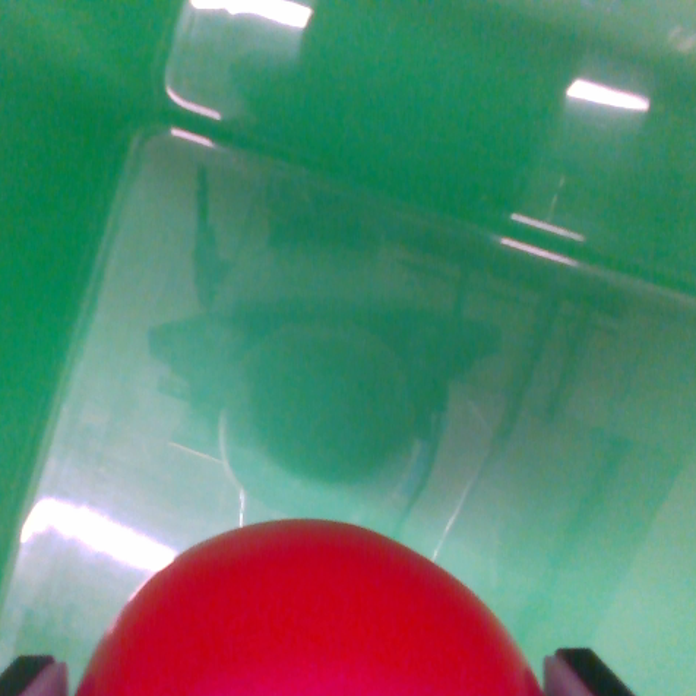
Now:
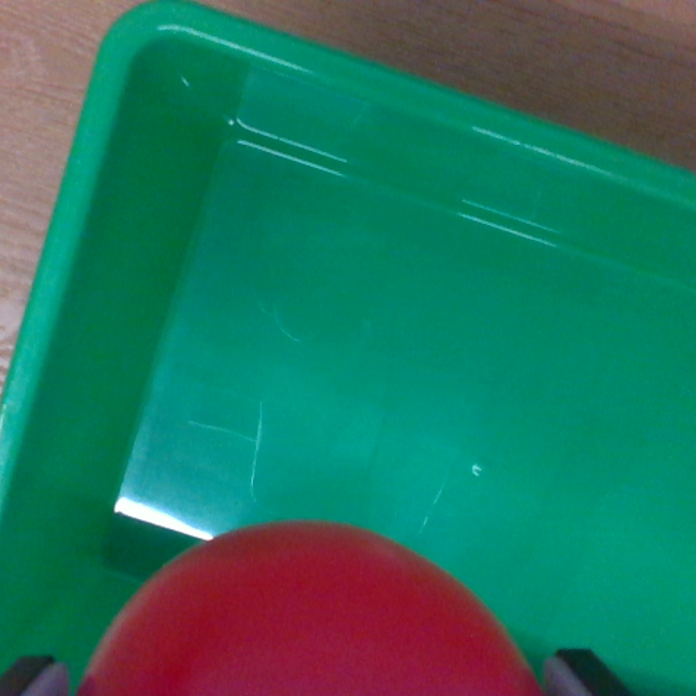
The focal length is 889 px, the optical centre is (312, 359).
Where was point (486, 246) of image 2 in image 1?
[627, 326]
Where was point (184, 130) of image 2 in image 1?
[29, 104]
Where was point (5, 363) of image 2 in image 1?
out of view
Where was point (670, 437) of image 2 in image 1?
out of view
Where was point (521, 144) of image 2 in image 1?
out of view
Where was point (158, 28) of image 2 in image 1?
out of view
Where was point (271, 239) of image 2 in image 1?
[229, 310]
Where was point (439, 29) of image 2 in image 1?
out of view
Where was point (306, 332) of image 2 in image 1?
[294, 477]
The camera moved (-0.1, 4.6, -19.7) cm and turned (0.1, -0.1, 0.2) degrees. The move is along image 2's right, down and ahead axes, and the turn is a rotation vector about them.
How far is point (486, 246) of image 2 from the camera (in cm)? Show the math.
In image 1: (627, 326)
Lens distortion: small
Corrected for the turn = (627, 326) rotated by (-0.1, 0.1, -0.2) degrees = (629, 326)
Shift in x = 629 − 486 = 143 px
Pixels from centre = 629 − 312 = 317 px
Depth = (focal length × move right − pixels from centre × move ahead) / shift = (889 × (-0.1) − 317 × (-19.7)) / 143 = (-88.9 − (-6244.9)) / 143 = 6156 / 143 = 43.0 cm
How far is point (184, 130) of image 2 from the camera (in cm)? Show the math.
In image 1: (29, 104)
Lens distortion: small
Corrected for the turn = (29, 104) rotated by (-0.1, 0.1, -0.2) degrees = (30, 107)
Shift in x = 30 − 184 = -154 px
Pixels from centre = 30 − 312 = -282 px
Depth = (focal length × move right − pixels from centre × move ahead) / shift = (889 × (-0.1) − (-282) × (-19.7)) / (-154) = (-88.9 − 5555.4) / (-154) = -5644.3 / (-154) = 36.7 cm
